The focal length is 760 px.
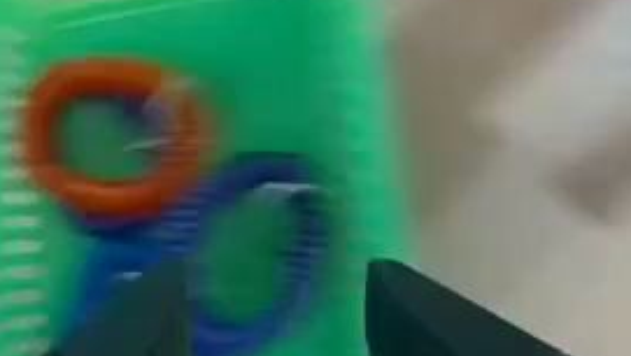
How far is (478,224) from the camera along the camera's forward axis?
21.5 centimetres

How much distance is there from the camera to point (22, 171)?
20.4 cm

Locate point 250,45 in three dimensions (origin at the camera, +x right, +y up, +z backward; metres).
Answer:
(-0.020, 0.039, -0.219)

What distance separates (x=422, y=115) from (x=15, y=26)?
0.121 meters

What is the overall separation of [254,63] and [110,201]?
0.058m

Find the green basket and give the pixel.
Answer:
(343, 222)

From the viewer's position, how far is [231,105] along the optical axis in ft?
0.716

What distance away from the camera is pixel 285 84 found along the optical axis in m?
0.218

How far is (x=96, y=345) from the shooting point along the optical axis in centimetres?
7.3

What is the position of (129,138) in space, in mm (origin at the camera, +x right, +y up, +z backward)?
(-55, 12, -216)

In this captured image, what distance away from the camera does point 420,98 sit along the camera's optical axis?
218 mm

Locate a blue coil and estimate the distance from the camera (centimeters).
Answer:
(247, 266), 21.3 centimeters

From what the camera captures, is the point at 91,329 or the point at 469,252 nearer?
the point at 91,329

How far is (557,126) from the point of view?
0.707 ft

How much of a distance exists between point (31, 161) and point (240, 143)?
0.196 feet

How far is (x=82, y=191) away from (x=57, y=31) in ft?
0.181

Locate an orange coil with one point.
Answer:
(112, 140)

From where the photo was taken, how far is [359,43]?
0.168 metres

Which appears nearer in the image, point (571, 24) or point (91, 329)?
point (91, 329)

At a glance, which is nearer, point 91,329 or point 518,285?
point 91,329
